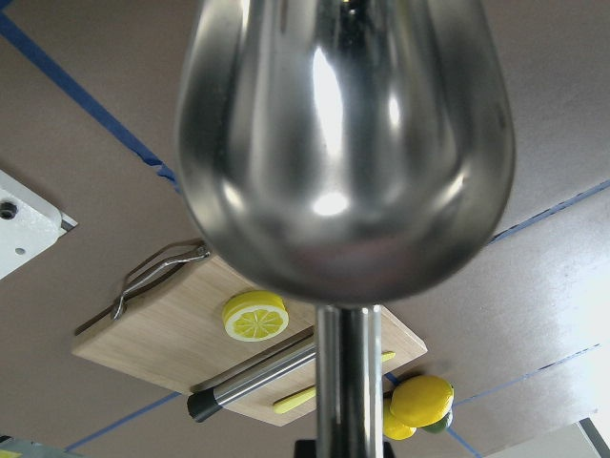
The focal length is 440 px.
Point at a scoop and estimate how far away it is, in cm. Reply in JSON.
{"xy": [346, 145], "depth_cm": 8.8}
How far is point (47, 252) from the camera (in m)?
0.344
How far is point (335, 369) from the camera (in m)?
0.096
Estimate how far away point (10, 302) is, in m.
0.374
